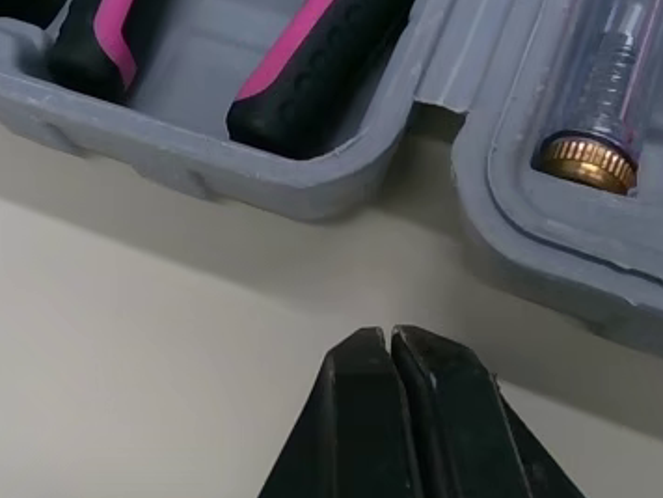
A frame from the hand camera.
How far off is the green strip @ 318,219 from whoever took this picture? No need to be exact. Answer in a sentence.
No green strip in view, so I can't say.
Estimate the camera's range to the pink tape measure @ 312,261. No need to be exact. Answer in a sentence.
This image doesn't seem to have a pink tape measure in it.
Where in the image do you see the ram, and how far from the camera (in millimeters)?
I can't spot any ram.
